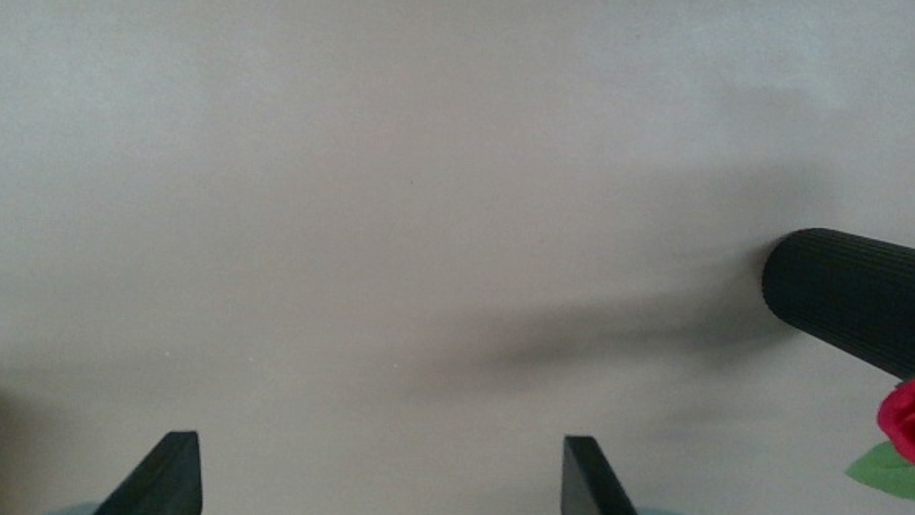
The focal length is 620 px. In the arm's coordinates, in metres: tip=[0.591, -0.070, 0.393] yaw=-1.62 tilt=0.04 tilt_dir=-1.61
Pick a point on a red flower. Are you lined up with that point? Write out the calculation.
Red flower: at (907, 408)
Where the gripper would land: (395, 239)
Offset right in the image ~ 0.232 m
Offset up in the image ~ -0.040 m
Image right, in the arm's axes = (cos(yaw), sin(yaw)) = (cos(-1.62), sin(-1.62)) = (-0.049, -0.999)
Image up, in the arm's axes = (-sin(yaw), cos(yaw)) = (0.999, -0.049)
Move = offset right * image right + offset up * image up = 0.232 * (-0.049, -0.999) + (-0.040) * (0.999, -0.049) = (-0.051, -0.230) m
Goal = tip + move = (0.591, -0.070) + (-0.051, -0.230) = (0.540, -0.300) m
Length of the move = sqrt((-0.051)**2 + (-0.230)**2) = 0.236 m
Lined up (within 0.02 m)? 0.236 >= 0.02, so no
